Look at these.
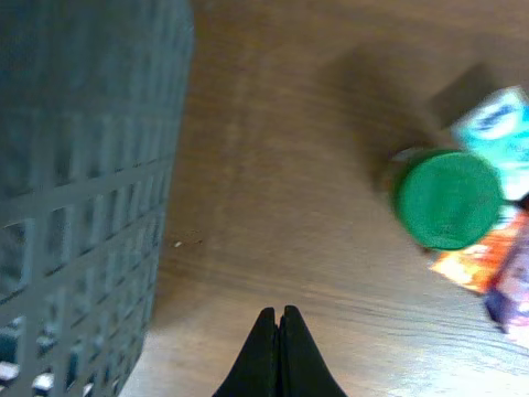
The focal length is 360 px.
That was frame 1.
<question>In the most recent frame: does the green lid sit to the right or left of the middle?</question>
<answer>Right.</answer>
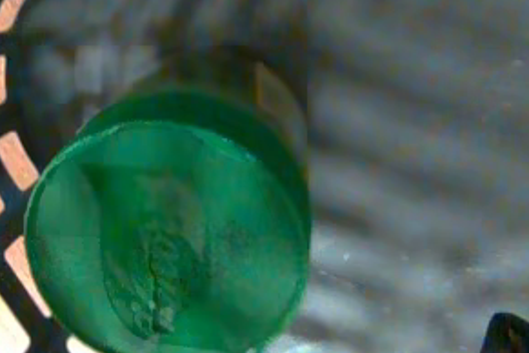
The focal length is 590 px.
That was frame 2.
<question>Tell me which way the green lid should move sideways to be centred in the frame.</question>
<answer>Right.</answer>
